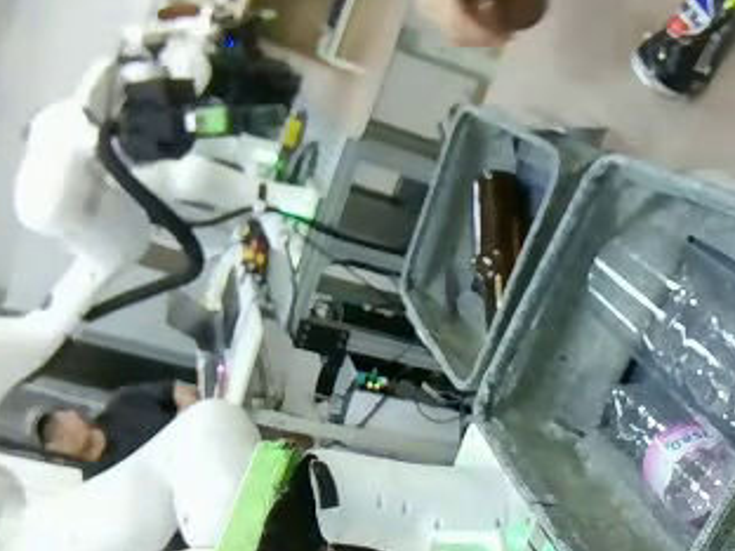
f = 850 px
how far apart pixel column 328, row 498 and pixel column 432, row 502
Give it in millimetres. Estimated: 126 mm.
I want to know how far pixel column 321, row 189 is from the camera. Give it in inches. That's 89.5 in.
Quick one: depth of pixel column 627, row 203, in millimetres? Pixel column 627, row 203 sits about 600 mm away.
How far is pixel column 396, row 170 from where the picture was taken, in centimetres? It's 230.9 cm away.
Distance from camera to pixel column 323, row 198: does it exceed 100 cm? Yep.
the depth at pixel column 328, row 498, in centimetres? Depth: 95.2 cm.
